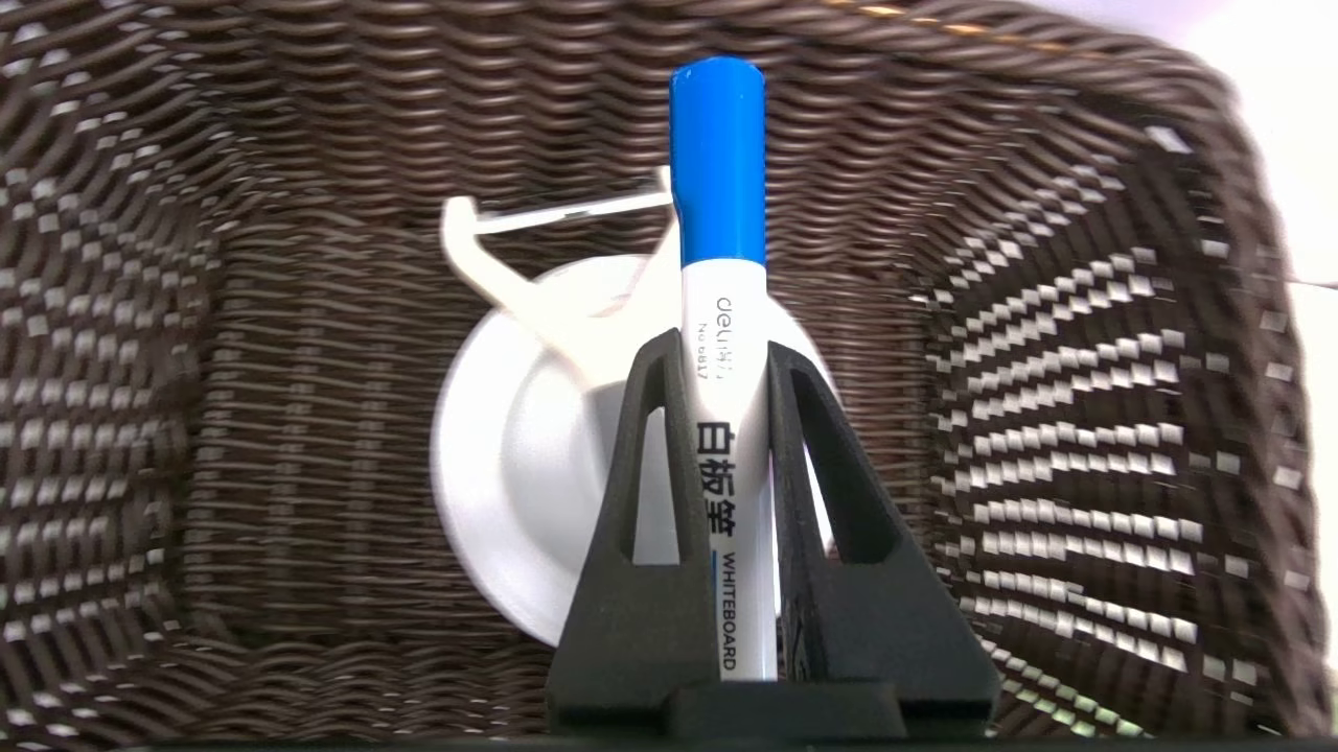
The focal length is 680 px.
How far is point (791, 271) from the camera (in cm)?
23.7
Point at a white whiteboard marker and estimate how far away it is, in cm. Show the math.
Pixel: (718, 167)
Opposite edges: (688, 369), (765, 368)
Size in pixels = sqrt((765 - 688)**2 + (369 - 368)**2) = 77 px
Real size ~ 1.7 cm
Distance = focal length * real size / size in pixels = 680 * 1.7 / 77 = 15.0 cm
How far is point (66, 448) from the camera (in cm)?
15.4
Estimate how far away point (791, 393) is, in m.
0.140
